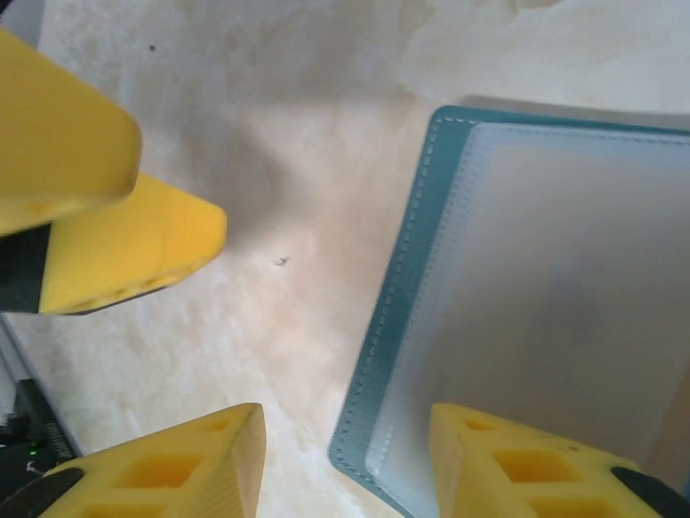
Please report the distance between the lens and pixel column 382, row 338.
About 12.0 centimeters

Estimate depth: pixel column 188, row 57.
About 22.2 centimeters

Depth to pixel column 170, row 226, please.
About 13.5 centimeters

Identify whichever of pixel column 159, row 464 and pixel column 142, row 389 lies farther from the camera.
Pixel column 142, row 389

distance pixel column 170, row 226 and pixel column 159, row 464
About 8.3 centimeters

